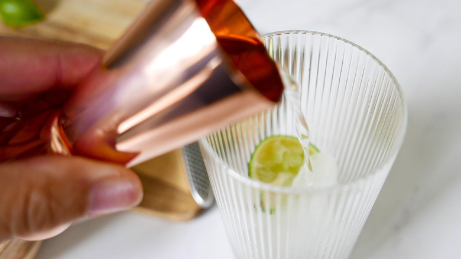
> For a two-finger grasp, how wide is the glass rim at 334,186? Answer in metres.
About 0.07 m.
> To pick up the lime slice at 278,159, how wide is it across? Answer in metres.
About 0.03 m.
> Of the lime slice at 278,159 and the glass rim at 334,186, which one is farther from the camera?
The lime slice.
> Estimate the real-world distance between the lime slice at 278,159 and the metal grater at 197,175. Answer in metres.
About 0.06 m.
